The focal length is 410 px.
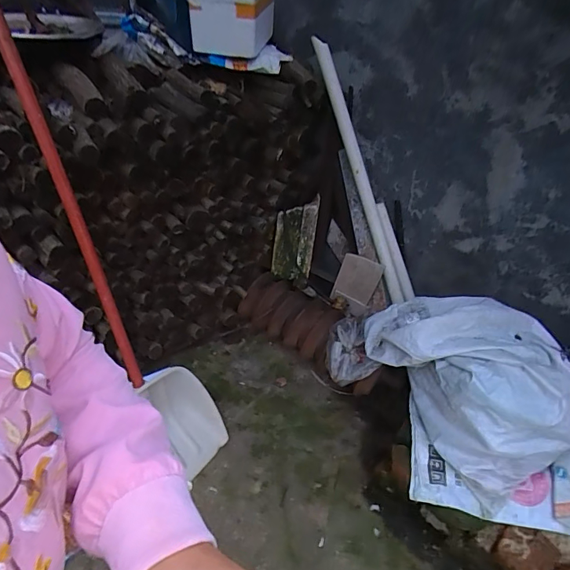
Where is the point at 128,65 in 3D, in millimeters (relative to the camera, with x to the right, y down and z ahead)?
(-465, -655, 1236)

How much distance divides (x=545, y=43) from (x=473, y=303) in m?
0.707

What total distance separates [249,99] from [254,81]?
5.7 centimetres

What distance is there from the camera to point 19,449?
0.772 ft

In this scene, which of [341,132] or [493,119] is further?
[341,132]

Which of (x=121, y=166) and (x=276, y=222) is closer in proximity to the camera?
(x=121, y=166)

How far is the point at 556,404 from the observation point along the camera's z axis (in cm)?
105.4

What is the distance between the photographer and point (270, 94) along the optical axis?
1.330m

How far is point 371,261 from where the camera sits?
1626 mm

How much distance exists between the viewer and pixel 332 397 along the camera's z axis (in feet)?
5.924

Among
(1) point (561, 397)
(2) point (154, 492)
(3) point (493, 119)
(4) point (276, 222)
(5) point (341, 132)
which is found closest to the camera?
(2) point (154, 492)

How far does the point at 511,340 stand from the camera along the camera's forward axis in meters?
1.223

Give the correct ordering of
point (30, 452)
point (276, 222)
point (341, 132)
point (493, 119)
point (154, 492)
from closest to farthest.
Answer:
point (30, 452)
point (154, 492)
point (493, 119)
point (341, 132)
point (276, 222)

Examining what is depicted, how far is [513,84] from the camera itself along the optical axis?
1.111 metres

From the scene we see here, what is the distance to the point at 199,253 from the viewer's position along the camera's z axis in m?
1.552

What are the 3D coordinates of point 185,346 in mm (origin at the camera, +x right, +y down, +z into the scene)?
(-434, 267, 1812)

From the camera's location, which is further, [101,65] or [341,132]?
[341,132]

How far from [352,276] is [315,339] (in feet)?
1.159

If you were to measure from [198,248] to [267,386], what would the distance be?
0.690 m

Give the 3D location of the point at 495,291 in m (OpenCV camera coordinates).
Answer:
(0.777, 0.025, 1.530)

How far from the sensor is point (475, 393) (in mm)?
1122

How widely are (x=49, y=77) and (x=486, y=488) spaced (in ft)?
5.514

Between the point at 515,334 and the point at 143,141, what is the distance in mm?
1213
